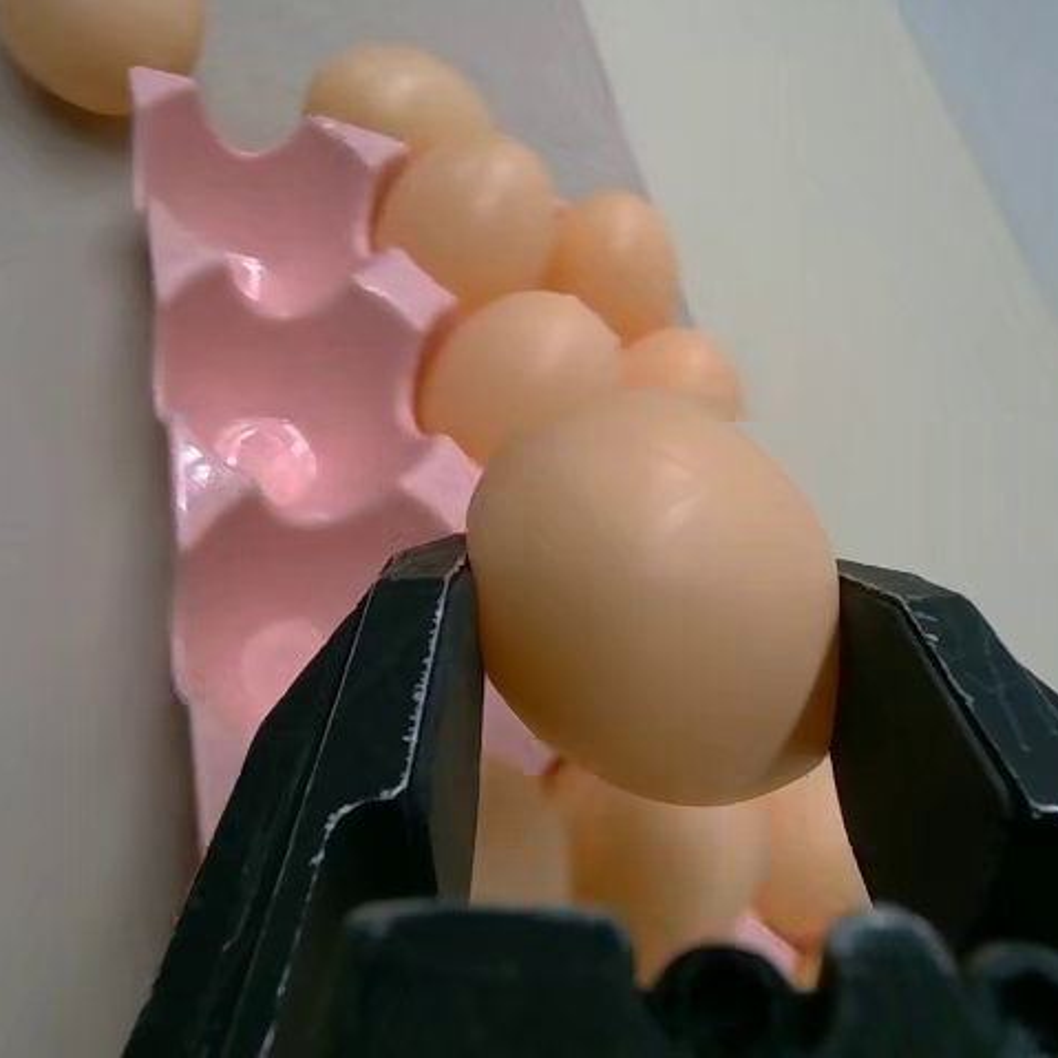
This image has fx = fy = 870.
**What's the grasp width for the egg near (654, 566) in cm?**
~3.6cm

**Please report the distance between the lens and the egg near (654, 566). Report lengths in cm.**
~8.0cm

